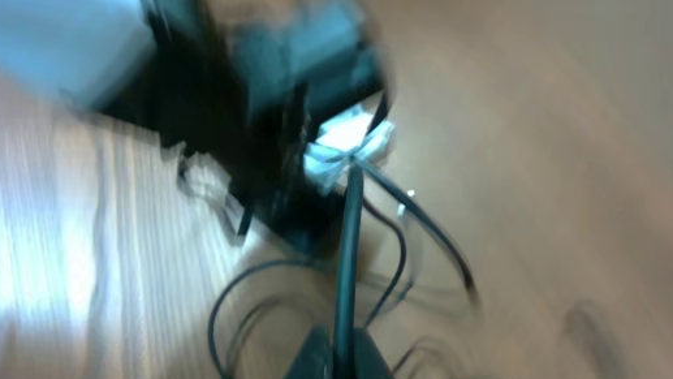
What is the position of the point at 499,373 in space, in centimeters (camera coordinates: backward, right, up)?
(-36.6, 14.3, -16.1)

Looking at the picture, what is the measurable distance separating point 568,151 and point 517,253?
158mm

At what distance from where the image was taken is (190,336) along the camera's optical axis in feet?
1.177

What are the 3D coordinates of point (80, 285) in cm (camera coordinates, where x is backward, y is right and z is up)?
(-37.2, -22.6, -8.5)

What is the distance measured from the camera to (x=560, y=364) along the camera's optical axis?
1.225ft

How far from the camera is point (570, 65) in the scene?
0.564 metres

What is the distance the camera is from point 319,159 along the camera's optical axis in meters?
0.311

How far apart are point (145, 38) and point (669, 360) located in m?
0.492

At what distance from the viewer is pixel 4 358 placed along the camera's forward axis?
33.9 cm

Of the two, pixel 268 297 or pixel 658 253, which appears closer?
pixel 268 297

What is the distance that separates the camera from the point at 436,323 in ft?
1.253

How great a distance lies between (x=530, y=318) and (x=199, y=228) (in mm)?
324

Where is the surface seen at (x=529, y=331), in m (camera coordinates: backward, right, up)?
(-0.385, 0.178, -0.131)

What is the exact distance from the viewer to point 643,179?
0.482 metres

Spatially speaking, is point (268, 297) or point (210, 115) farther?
point (268, 297)

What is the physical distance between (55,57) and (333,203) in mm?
201

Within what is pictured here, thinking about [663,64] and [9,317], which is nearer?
[9,317]

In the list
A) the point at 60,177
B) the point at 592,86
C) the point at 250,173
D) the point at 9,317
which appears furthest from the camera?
the point at 592,86

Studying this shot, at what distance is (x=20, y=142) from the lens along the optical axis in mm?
435

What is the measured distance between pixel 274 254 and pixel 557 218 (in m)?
0.301

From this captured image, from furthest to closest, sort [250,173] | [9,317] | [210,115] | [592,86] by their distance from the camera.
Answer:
[592,86], [9,317], [250,173], [210,115]

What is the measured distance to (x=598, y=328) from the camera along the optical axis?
392mm

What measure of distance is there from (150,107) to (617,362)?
0.436 meters
